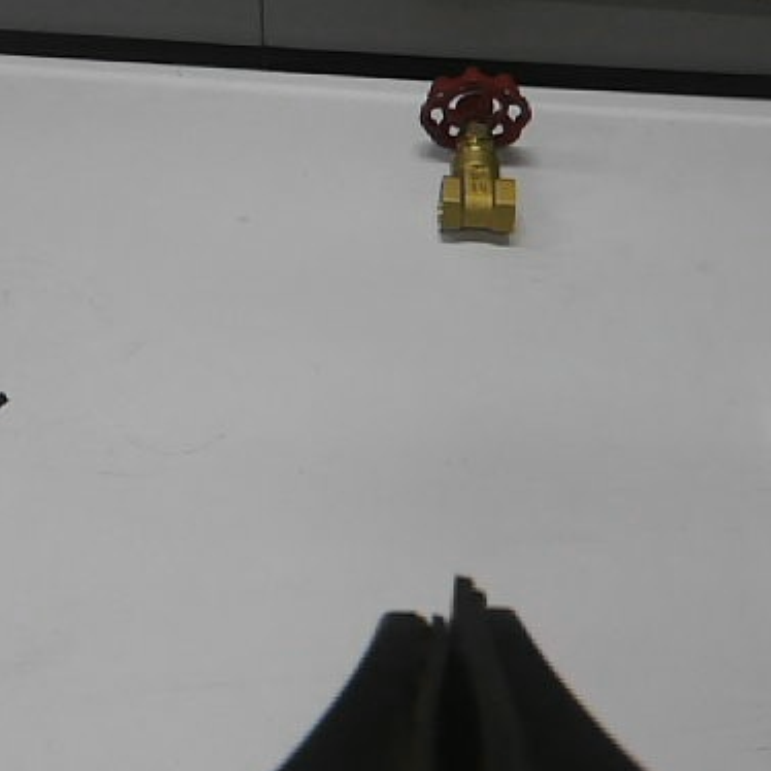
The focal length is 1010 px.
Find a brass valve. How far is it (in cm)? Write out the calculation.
Pixel: (477, 110)
Opposite edges: (470, 226), (476, 70)
Size in pixels = √((476 − 470)² + (226 − 70)²) = 156 px
Actual size ≈ 7.4 cm
Depth = focal length × actual size / size in pixels = 1010 × 7.4 / 156 = 47.9 cm
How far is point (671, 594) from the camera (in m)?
0.361
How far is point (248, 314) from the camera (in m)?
0.428
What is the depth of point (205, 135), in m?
0.498
